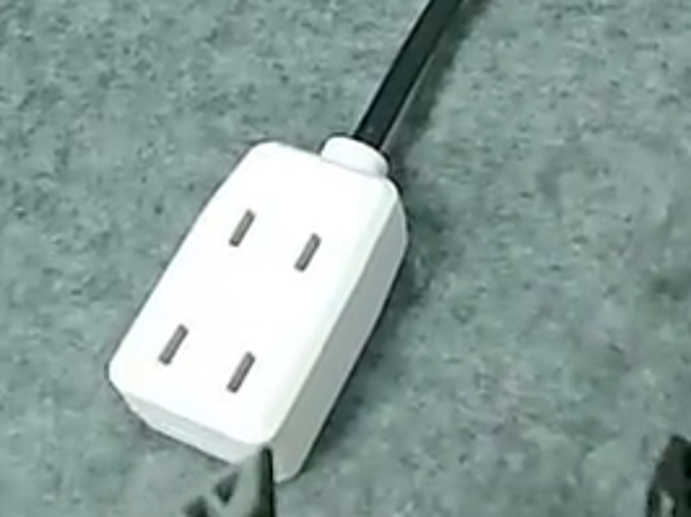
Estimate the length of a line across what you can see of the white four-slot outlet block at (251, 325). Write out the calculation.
Real size ~ 5.3 cm
Edge pixels: (190, 444), (349, 140)
Apparent size = sqrt((349 - 190)**2 + (444 - 140)**2) = 343 px
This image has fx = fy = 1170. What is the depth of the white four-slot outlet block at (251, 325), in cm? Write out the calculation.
Depth = focal length * real size / apparent size = 1170 * 5.3 / 343 = 18.1 cm
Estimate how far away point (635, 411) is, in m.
0.180
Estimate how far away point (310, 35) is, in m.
0.212
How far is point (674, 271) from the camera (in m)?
0.188
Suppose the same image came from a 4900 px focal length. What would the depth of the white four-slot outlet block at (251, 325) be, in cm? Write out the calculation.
Depth = focal length * real size / apparent size = 4900 * 5.3 / 343 = 75.7 cm
